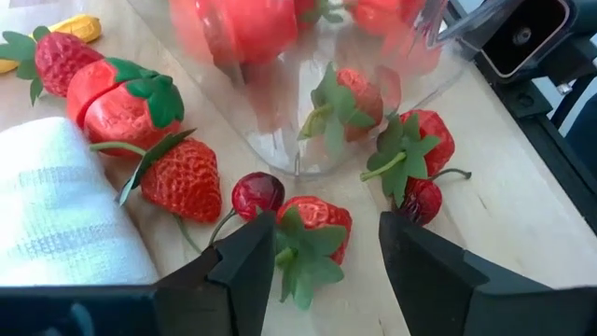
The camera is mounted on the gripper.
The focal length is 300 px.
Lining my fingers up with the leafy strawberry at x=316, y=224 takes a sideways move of 0.5 centimeters left.
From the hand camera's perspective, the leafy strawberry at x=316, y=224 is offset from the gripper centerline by 0.1 centimeters down.
